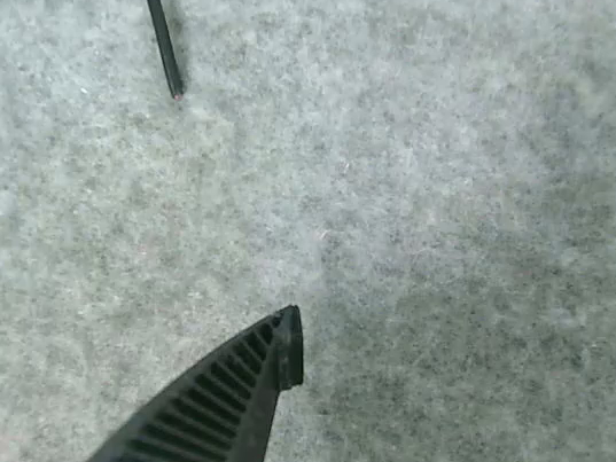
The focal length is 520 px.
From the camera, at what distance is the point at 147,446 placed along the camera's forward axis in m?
0.078

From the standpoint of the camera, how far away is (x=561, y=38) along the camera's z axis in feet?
0.467

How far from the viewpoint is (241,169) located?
0.462 ft

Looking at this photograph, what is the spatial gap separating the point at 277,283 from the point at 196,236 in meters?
0.025

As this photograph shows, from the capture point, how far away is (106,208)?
0.487ft

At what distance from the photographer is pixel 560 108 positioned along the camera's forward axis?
0.462ft

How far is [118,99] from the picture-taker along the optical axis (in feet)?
0.501

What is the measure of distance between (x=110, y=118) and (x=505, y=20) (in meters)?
0.114

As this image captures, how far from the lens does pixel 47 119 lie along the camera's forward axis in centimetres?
15.2

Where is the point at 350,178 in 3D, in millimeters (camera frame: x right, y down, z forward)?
(11, -14, 140)

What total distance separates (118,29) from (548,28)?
4.82 inches

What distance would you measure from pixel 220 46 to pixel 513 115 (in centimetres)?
8.2

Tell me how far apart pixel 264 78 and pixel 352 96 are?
0.97 inches

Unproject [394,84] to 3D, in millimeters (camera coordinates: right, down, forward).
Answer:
(23, -40, 142)

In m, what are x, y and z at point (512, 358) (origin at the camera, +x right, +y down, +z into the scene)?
(0.054, 0.033, 0.135)

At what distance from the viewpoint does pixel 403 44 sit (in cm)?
14.3

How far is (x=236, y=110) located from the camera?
0.469 feet

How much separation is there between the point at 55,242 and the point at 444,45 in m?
0.120
